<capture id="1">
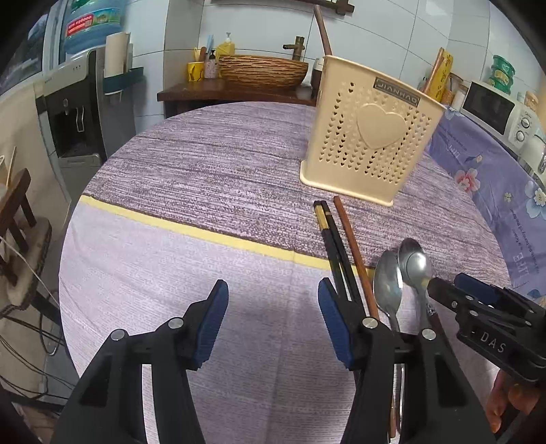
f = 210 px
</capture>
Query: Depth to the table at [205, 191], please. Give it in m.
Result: 0.215
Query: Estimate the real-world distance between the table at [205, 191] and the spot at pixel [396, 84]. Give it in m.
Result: 0.229
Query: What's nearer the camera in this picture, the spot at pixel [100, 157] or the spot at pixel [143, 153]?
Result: spot at pixel [143, 153]
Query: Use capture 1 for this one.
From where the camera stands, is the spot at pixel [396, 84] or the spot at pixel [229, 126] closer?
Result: spot at pixel [396, 84]
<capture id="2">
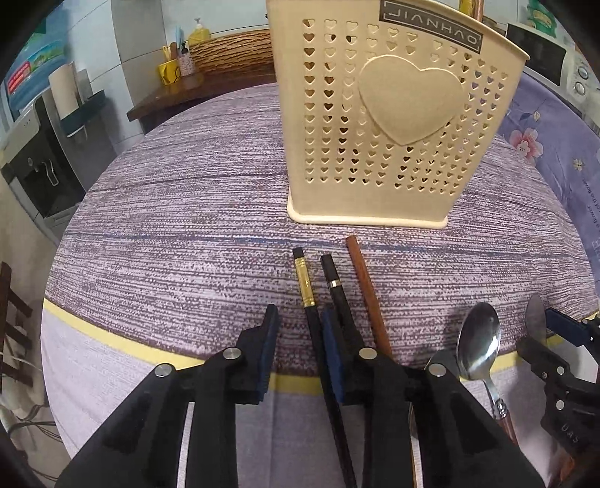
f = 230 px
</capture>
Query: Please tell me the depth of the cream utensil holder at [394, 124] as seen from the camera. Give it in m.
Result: 0.098
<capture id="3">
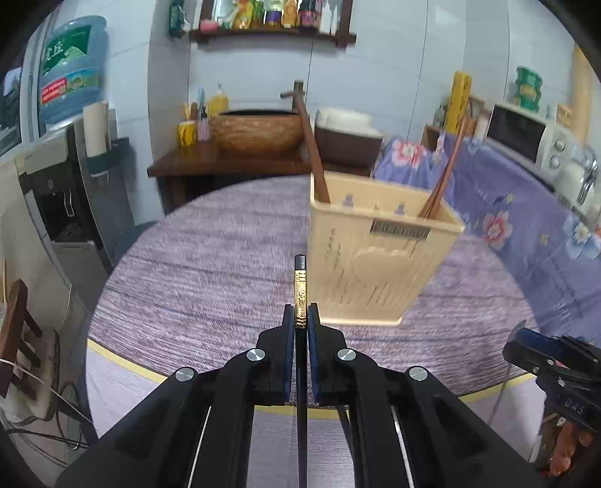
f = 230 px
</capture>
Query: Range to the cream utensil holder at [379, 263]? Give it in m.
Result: 0.198
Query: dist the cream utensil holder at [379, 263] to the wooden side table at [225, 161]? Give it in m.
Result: 0.657
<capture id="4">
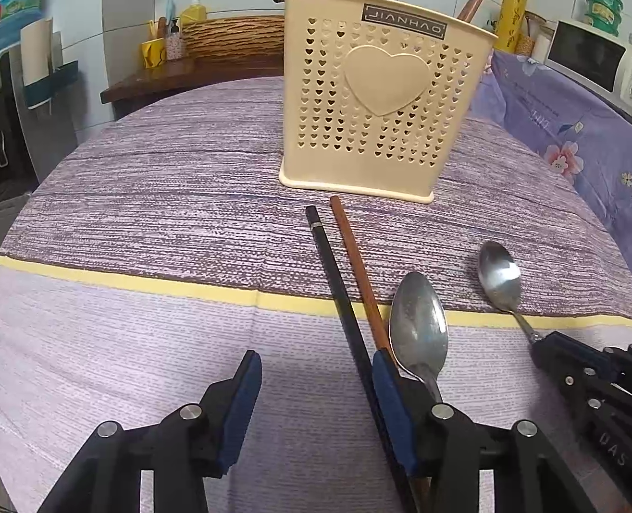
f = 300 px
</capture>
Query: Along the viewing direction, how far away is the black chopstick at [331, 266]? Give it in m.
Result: 0.173
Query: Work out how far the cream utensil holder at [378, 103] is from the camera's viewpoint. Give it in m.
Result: 0.177
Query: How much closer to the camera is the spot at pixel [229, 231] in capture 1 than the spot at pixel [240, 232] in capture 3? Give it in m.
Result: 0.203
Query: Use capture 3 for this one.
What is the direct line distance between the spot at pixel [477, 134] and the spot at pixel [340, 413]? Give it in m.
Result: 1.242
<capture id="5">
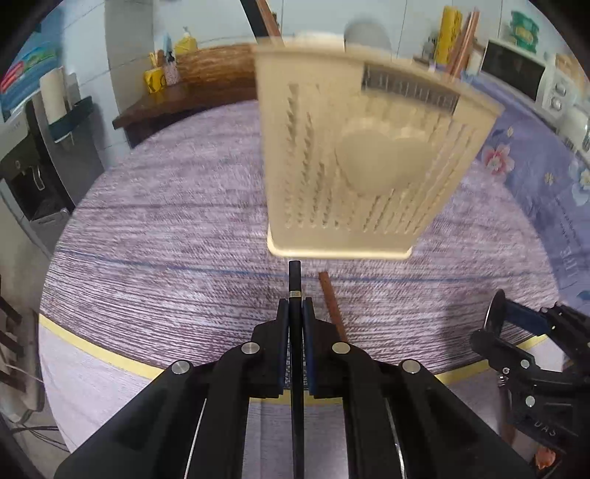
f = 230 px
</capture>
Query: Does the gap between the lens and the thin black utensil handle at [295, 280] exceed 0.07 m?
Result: yep
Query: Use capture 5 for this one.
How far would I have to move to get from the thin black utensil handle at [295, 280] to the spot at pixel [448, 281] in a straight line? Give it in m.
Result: 0.157
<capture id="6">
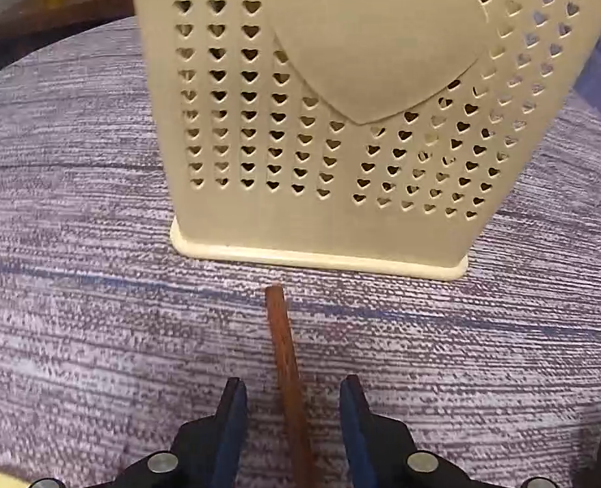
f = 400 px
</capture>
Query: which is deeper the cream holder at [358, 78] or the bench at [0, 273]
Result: bench
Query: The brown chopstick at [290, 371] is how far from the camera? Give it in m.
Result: 0.129
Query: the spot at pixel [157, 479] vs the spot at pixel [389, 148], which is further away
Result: spot at pixel [389, 148]
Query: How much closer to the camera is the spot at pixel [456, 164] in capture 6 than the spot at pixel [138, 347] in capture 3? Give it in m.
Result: 0.077
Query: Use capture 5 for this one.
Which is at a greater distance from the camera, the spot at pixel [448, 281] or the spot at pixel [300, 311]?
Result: spot at pixel [448, 281]
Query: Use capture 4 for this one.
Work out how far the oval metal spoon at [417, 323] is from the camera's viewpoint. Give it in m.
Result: 0.134
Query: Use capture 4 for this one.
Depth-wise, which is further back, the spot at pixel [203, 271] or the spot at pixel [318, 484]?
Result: spot at pixel [203, 271]
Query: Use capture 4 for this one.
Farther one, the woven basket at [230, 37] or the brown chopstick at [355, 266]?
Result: woven basket
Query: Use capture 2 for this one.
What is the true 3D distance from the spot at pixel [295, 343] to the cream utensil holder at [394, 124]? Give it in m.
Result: 0.128
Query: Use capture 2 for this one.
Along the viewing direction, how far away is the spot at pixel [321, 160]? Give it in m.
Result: 0.125
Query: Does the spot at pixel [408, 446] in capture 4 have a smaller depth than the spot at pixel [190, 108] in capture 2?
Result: yep
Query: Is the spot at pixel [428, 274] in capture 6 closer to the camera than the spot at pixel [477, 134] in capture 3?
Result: yep
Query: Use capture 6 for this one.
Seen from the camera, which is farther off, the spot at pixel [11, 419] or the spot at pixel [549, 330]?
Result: spot at pixel [549, 330]
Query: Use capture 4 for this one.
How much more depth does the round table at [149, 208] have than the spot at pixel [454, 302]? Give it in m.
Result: 0.035
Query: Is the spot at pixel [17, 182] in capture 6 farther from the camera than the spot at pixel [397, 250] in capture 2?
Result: yep
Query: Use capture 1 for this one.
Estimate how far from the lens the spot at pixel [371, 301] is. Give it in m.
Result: 0.151
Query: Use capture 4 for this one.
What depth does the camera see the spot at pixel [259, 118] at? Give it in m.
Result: 0.336
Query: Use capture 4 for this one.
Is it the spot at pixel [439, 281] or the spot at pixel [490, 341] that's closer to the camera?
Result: spot at pixel [490, 341]
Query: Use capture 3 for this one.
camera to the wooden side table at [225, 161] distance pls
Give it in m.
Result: 0.687
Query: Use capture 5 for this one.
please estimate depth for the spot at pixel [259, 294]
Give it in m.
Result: 0.167
